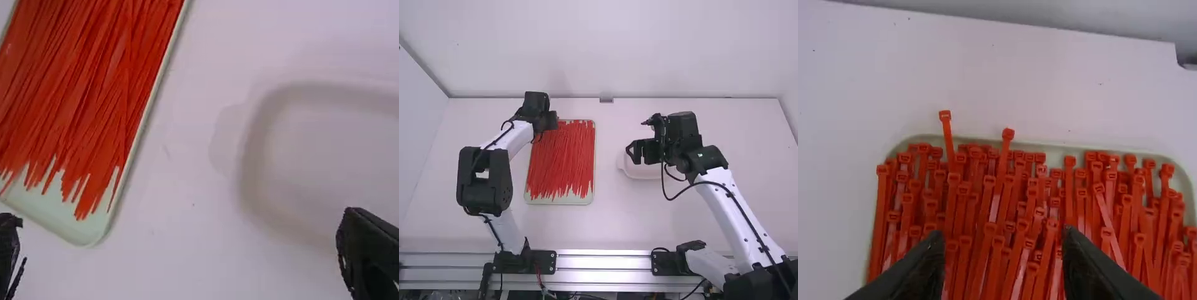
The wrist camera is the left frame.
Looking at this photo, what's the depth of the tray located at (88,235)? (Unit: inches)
14.4
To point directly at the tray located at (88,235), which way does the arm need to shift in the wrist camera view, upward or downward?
down
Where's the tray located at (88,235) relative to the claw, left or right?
left
